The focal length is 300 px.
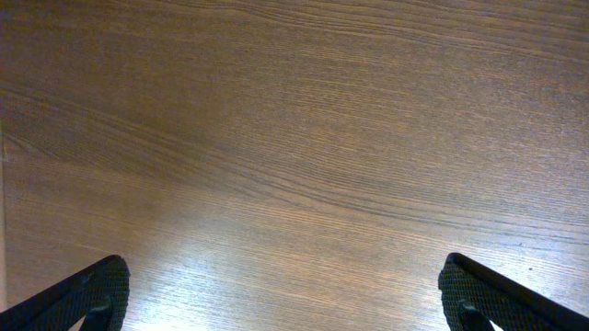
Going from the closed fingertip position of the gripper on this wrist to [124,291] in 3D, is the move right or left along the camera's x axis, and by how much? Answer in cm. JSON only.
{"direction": "left", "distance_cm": 4.8}

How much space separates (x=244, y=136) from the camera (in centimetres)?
30.0

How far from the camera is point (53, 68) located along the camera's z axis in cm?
31.5

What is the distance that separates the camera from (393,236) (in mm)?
297

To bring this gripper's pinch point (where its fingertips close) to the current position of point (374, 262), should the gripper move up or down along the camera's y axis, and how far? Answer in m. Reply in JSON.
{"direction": "down", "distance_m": 0.065}

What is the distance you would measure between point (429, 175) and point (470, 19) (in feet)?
0.459

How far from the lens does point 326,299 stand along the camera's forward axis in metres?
0.318

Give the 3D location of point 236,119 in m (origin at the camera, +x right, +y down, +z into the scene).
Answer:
(-0.060, -0.046, 0.298)

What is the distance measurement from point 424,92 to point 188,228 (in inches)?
10.88

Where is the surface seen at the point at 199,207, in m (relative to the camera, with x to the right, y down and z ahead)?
(-0.104, 0.044, 0.320)

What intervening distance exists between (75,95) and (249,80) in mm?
193

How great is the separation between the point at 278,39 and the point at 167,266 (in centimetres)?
27.2

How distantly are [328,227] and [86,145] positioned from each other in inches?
10.88

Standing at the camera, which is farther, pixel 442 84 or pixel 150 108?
pixel 150 108

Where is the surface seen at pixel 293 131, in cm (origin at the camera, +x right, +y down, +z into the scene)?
(-0.3, -3.4, 29.2)

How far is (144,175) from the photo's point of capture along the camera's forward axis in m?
0.322

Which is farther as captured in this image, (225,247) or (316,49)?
(225,247)

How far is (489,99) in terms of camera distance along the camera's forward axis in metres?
0.264

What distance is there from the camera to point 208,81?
0.295 meters

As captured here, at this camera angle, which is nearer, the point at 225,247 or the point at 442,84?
the point at 442,84

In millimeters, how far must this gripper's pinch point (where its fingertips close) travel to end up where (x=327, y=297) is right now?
249

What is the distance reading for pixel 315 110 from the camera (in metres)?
0.286

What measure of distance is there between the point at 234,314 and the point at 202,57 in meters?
0.280

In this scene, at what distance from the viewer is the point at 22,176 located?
0.343 metres

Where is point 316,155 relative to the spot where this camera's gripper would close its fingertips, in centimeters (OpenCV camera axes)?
(2.1, -4.4, 19.8)
